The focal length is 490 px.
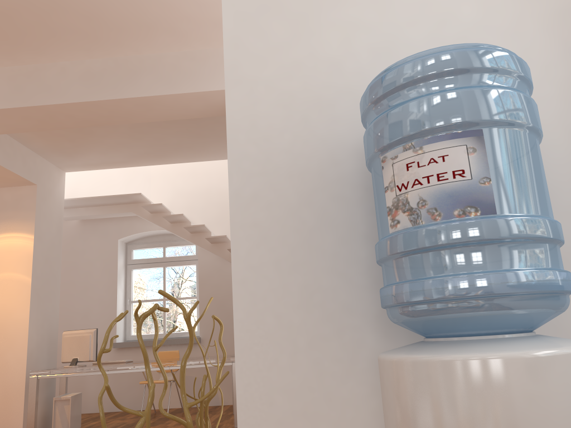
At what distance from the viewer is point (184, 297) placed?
8073mm

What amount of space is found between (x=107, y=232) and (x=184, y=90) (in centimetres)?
457

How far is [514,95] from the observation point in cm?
96

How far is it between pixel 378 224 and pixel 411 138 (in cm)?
20

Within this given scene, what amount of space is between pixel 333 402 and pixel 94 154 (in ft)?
19.5

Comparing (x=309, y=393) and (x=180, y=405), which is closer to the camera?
(x=309, y=393)

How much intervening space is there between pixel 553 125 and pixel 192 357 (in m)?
5.71

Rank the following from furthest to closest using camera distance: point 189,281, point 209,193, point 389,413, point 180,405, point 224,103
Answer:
1. point 189,281
2. point 209,193
3. point 180,405
4. point 224,103
5. point 389,413

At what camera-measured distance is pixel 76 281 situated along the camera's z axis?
7.90 meters

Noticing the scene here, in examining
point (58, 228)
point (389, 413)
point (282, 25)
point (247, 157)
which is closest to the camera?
point (389, 413)

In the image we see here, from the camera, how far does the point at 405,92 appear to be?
1005mm

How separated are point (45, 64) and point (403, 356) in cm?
442

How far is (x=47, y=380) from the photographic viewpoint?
20.2 ft

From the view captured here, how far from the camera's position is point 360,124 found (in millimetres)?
1412

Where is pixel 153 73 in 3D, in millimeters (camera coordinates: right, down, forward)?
(-1133, -1205, 4248)

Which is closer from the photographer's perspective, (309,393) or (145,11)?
(309,393)

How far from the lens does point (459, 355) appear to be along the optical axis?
84cm

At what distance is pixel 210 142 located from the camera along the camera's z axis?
6313 mm

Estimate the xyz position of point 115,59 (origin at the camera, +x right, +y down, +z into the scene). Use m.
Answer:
(-1.48, -1.34, 4.30)

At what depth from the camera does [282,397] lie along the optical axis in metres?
1.25

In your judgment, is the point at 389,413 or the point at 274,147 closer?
the point at 389,413

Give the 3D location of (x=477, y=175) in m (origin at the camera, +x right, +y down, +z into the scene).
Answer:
(0.35, -0.07, 0.91)

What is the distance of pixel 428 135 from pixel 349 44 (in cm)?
63
